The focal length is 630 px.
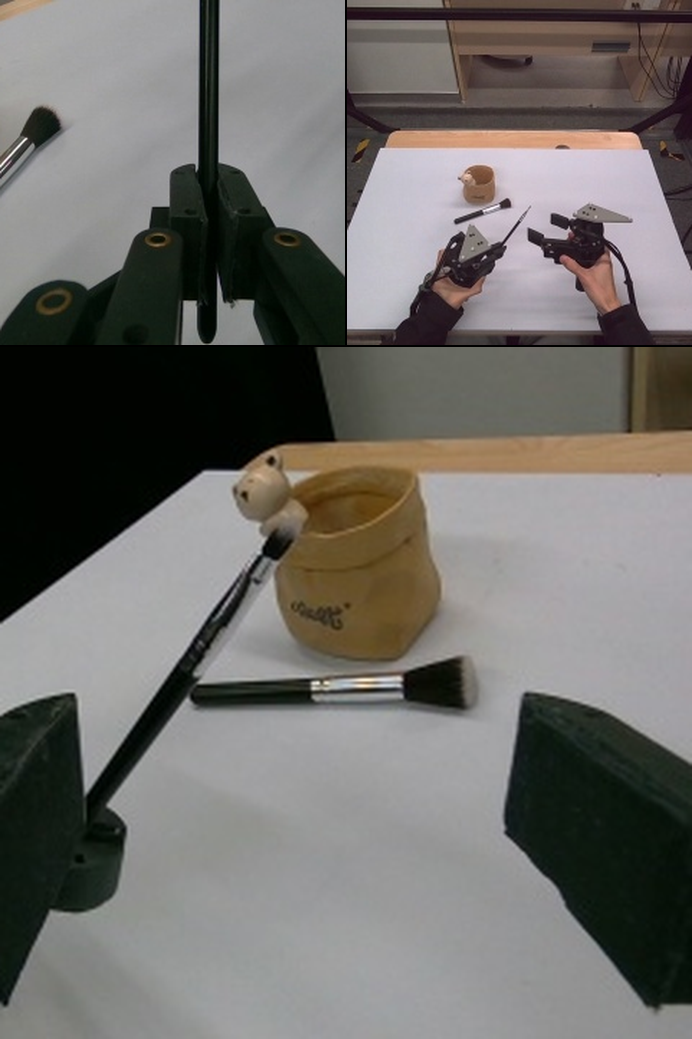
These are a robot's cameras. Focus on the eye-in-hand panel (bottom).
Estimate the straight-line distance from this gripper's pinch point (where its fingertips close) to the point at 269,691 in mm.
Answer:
209

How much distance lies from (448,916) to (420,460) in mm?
419

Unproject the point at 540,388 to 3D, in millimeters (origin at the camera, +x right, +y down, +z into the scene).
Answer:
(401, -642, 1399)

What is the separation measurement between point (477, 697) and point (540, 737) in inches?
7.71

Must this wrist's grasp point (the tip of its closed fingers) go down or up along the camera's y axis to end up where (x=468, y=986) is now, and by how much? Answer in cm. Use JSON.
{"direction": "down", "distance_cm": 8.4}

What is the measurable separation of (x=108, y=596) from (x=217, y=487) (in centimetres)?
17.5

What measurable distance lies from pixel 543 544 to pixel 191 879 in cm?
26.1

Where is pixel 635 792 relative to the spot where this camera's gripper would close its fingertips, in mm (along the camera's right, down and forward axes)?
(44, 6, -31)

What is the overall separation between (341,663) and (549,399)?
1308mm

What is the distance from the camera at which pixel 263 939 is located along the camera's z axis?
0.742ft

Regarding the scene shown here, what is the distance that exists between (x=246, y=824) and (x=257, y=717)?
6.7cm

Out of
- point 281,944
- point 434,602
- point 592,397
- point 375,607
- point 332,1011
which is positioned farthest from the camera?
point 592,397

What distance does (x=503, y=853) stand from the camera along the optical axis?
0.233 meters

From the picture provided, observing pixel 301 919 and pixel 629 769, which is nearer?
pixel 629 769

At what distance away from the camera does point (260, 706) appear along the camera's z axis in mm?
325

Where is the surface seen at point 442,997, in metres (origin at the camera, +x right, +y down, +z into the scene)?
(0.029, 0.094, 0.200)

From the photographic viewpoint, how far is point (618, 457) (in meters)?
0.457

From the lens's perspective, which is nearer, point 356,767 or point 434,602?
point 356,767

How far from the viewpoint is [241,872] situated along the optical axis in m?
0.250

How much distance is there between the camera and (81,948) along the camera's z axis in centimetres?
23.8

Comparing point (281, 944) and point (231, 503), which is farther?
point (231, 503)

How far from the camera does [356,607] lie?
30.2 centimetres

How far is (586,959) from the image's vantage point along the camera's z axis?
7.91 inches

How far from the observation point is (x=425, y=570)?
1.028 feet

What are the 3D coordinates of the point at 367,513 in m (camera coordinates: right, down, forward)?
(0.010, -0.095, 0.337)

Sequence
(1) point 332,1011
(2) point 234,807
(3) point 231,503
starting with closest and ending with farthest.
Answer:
1. (1) point 332,1011
2. (2) point 234,807
3. (3) point 231,503

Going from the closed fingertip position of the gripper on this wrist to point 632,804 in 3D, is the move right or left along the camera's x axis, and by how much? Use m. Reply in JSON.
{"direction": "right", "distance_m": 0.044}
